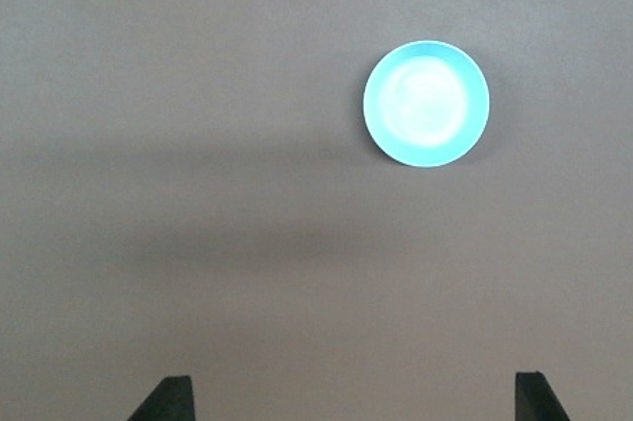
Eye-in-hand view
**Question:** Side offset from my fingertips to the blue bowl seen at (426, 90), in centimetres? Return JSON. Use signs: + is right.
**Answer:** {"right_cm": 5.0}

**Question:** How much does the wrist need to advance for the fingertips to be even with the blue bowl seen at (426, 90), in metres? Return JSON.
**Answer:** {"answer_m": 0.401}

